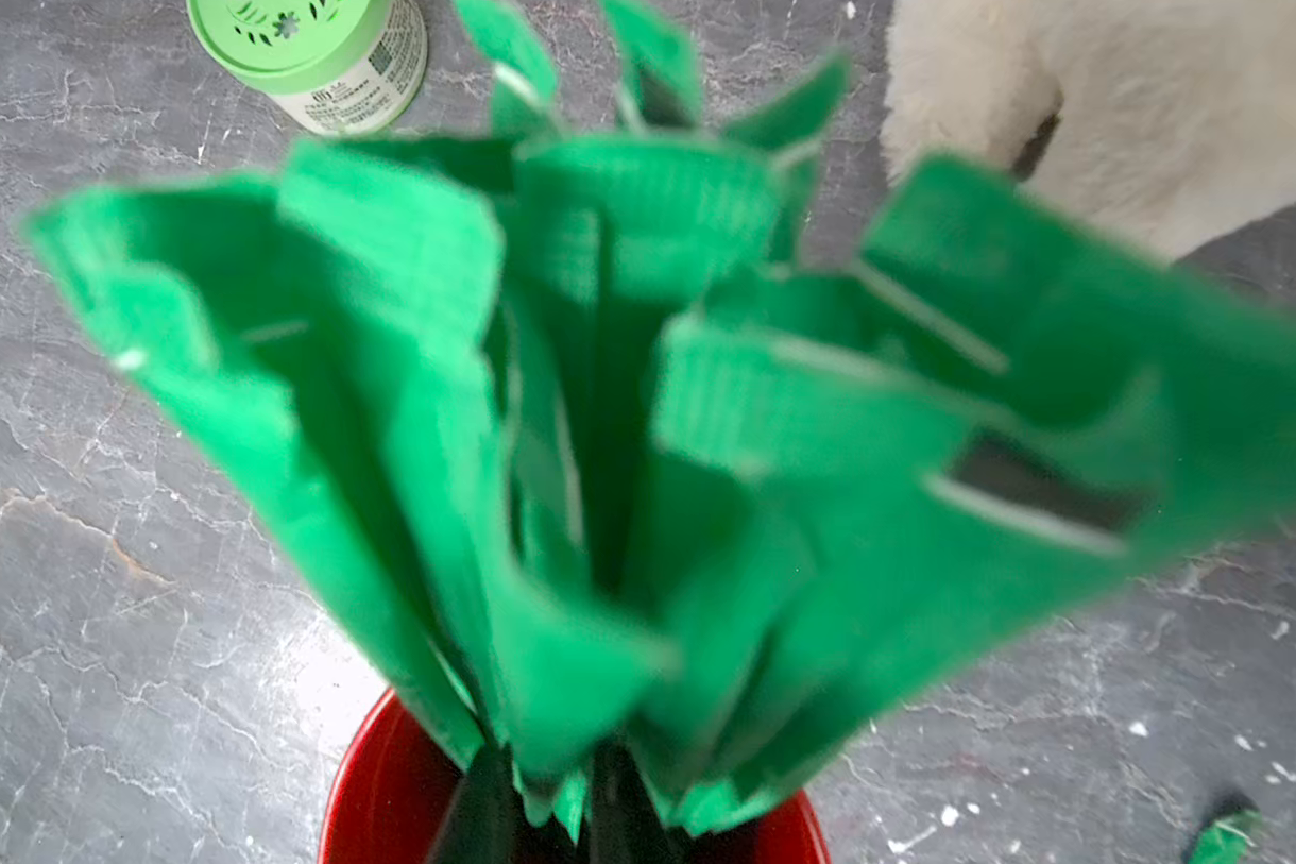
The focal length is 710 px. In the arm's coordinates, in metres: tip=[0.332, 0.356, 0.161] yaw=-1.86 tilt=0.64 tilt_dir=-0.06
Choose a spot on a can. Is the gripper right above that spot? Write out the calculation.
Can: pixel (371, 836)
Going straight down, the gripper lands at: (634, 606)
Gap right in the image ≈ -0.046 m
Gap up in the image ≈ -0.028 m
Image right, in the arm's axes = (cos(yaw), sin(yaw)) = (cos(-1.86), sin(-1.86)) = (-0.285, -0.958)
Image up, in the arm's axes = (-sin(yaw), cos(yaw)) = (0.958, -0.285)
Move = gap right × image right + gap up × image up = -0.046 × (-0.285, -0.958) + (-0.028) × (0.958, -0.285) = (-0.014, 0.052) m
Target = tip + move = (0.332, 0.356) + (-0.014, 0.052) = (0.318, 0.408) m
Length of the move = √((-0.014)² + 0.052²) = 0.054 m
Lined up (within 0.02 m)? 0.054 ≥ 0.02, so no
